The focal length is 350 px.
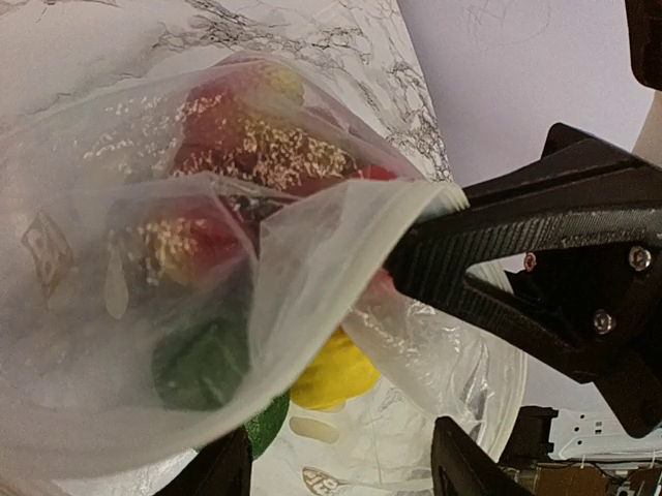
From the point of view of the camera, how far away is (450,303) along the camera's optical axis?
0.08 meters

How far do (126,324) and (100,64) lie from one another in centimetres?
14.7

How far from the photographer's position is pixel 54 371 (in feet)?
0.39

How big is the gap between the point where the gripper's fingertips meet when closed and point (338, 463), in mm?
205

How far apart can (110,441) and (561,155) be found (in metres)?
0.22

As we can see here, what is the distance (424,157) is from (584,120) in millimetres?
277

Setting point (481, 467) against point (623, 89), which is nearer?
point (481, 467)

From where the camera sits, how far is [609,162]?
0.07 m

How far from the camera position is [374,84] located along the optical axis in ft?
1.25

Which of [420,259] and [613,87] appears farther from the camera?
[613,87]

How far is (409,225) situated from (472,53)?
57.6 cm

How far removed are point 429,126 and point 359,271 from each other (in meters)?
0.49

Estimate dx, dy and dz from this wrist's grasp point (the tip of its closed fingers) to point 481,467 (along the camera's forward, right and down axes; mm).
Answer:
(-30, 31, -6)

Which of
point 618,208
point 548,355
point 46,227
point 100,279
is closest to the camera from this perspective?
point 618,208

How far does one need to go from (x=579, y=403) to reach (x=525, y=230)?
0.71 metres

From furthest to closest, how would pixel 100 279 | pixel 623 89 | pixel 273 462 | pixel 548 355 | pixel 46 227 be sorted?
pixel 623 89, pixel 273 462, pixel 100 279, pixel 46 227, pixel 548 355

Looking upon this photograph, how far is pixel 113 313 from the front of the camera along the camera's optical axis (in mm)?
147

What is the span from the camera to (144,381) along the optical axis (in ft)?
0.48

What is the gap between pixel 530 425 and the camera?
1.230ft

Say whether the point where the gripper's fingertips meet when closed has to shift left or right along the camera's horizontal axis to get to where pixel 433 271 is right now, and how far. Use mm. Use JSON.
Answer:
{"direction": "right", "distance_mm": 20}

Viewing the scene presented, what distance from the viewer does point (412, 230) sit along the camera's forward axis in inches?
2.79

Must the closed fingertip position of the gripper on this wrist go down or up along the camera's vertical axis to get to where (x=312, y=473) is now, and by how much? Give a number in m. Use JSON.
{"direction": "down", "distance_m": 0.118}

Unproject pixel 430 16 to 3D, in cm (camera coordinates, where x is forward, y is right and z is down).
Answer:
(50.2, 16.5, -42.2)

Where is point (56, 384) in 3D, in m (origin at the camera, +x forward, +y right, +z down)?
(0.119, -0.132, 0.061)

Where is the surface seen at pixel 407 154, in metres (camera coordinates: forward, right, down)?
(0.419, 0.087, -0.126)

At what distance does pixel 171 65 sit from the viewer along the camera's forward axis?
0.601 feet

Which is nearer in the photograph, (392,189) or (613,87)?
(392,189)
